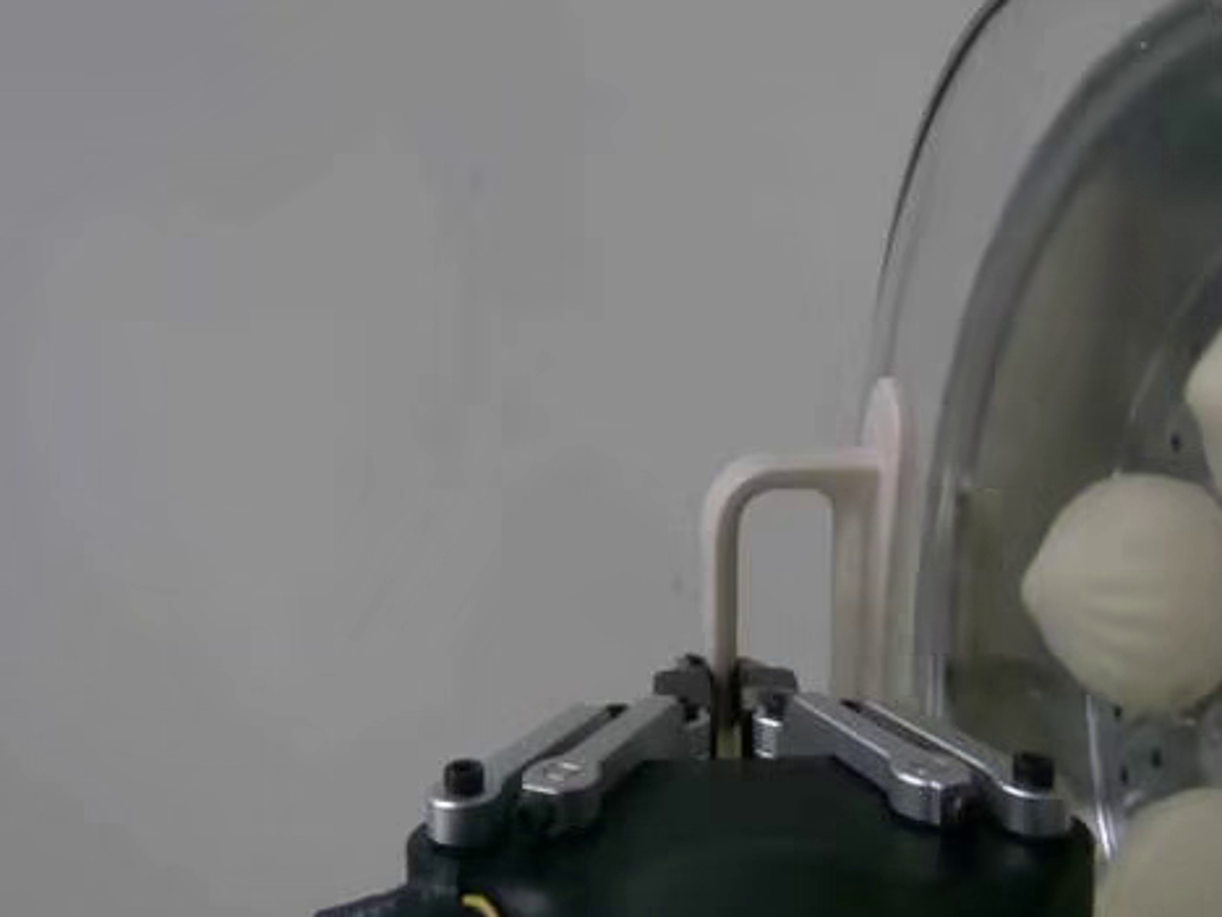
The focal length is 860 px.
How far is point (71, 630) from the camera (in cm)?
53.5
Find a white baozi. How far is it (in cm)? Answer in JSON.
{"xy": [1134, 599], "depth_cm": 26.3}
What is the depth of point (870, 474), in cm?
23.2
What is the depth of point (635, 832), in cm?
15.3
